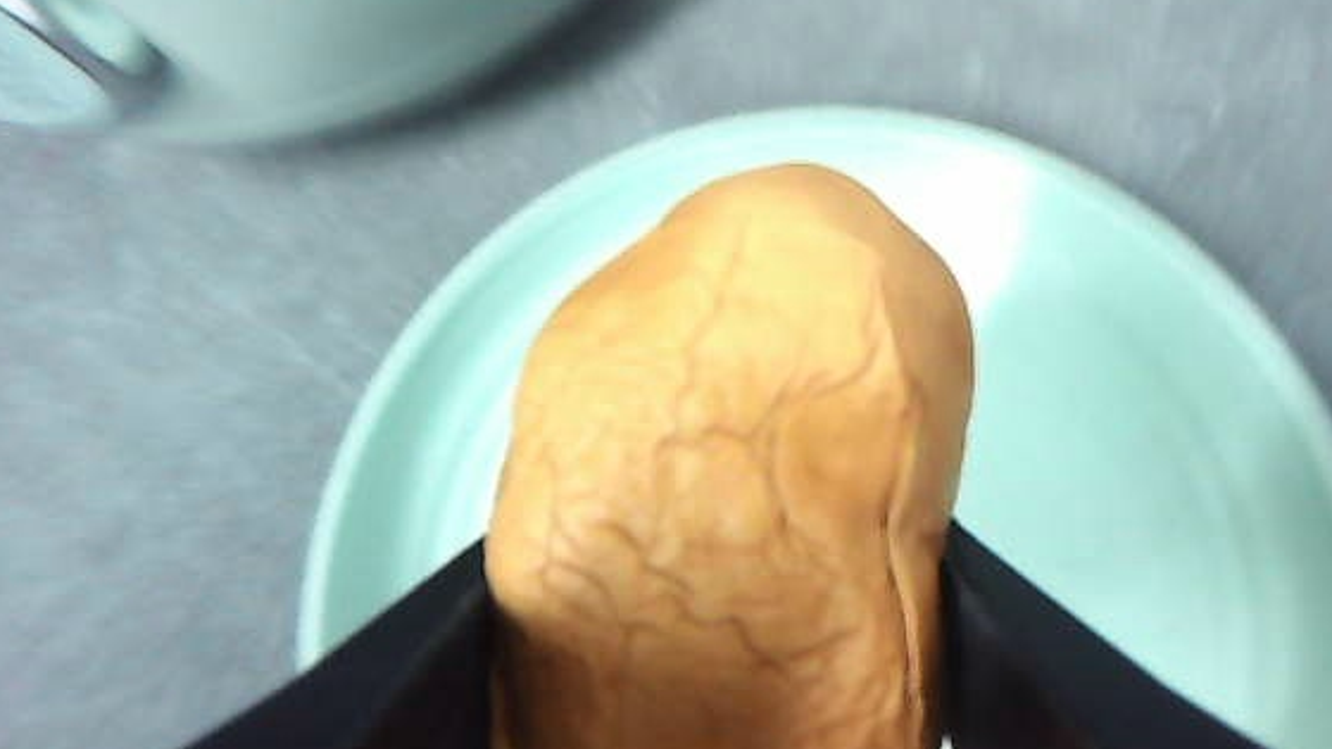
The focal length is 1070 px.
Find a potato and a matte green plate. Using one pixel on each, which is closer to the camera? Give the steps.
Potato: at (729, 481), depth ~ 9.5 cm
Matte green plate: at (1161, 469), depth ~ 21.6 cm
Comparison: 9.5 < 21.6
Closer to the camera: potato
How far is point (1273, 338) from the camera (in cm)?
20.1
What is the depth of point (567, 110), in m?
0.272
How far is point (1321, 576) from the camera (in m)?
0.193
